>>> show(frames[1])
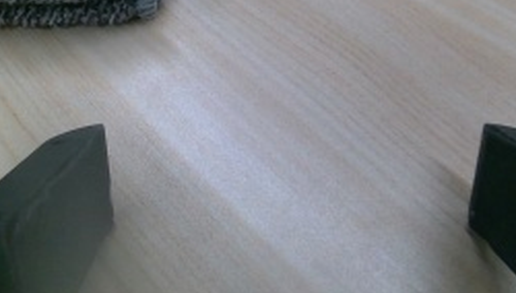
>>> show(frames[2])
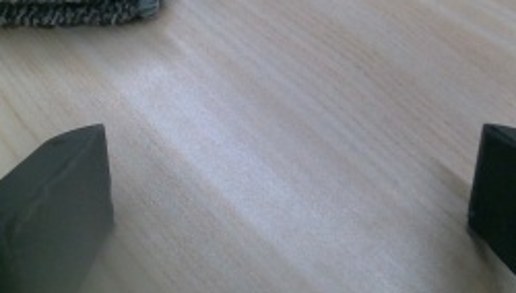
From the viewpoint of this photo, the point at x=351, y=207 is 4.1 inches away.
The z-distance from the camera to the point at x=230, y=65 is 4.7 inches.
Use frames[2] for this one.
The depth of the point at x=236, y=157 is 4.3 inches.
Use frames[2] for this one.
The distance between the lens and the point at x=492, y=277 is 3.8 inches.
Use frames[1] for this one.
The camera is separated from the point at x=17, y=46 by 4.8 inches.
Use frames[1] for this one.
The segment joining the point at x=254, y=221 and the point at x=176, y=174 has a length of 0.9 inches.
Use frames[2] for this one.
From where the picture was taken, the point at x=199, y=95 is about 4.6 inches away.
